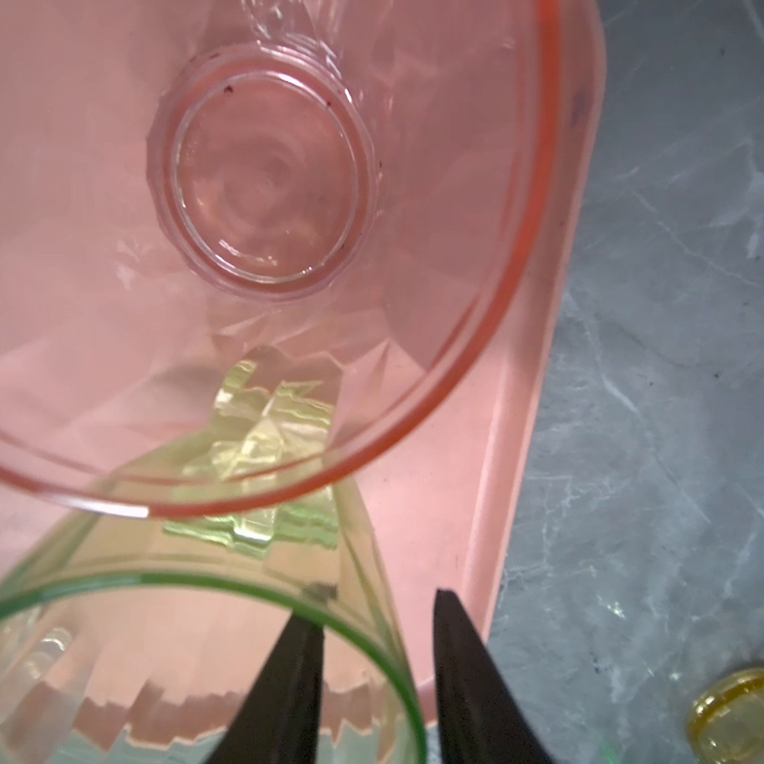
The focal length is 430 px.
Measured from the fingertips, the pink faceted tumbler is 114 millimeters away.
